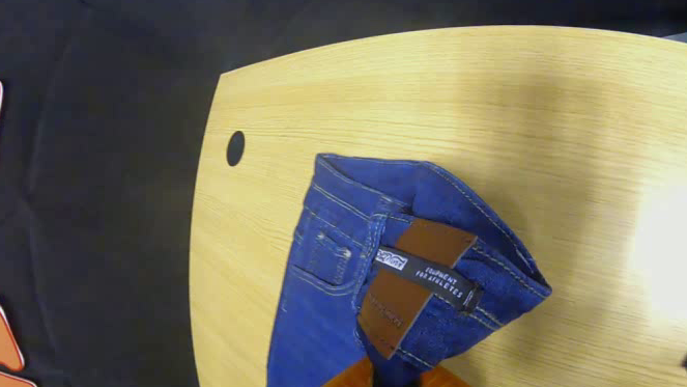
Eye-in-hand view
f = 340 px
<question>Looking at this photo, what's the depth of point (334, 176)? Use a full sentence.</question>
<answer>Point (334, 176) has a depth from the camera of 29.7 centimetres.</answer>
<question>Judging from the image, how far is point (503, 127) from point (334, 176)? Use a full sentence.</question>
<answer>The distance separating point (503, 127) and point (334, 176) is roughly 15.2 centimetres.</answer>
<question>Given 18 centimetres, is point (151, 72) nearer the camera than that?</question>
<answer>no</answer>
